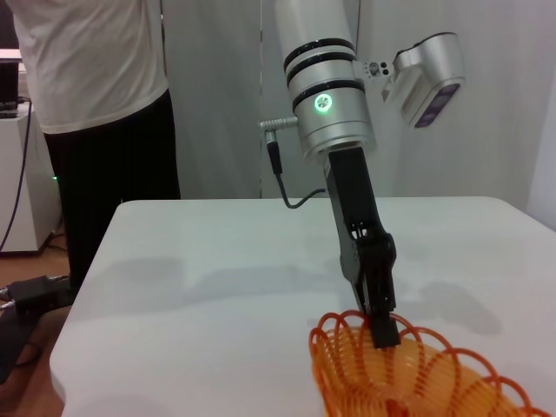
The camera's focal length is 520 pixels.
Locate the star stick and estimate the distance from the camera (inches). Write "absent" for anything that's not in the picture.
absent
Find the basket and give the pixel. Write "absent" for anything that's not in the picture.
(418, 373)
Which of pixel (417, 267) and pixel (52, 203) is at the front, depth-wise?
pixel (417, 267)
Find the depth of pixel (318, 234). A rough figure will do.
27 in
